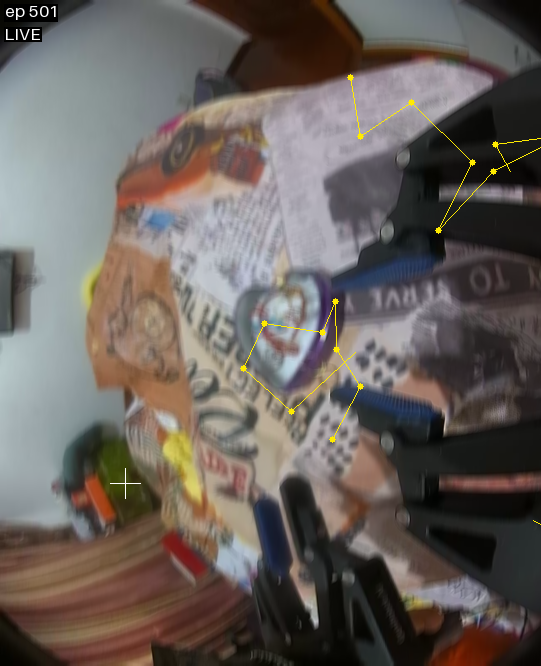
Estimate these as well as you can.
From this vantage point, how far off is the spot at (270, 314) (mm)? about 230 millimeters
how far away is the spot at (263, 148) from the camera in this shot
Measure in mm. about 244 millimeters
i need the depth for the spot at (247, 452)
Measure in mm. about 312 millimeters
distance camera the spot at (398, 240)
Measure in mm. about 71 millimeters
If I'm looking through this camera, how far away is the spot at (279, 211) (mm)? about 238 millimeters
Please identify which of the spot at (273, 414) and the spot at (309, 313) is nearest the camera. the spot at (309, 313)
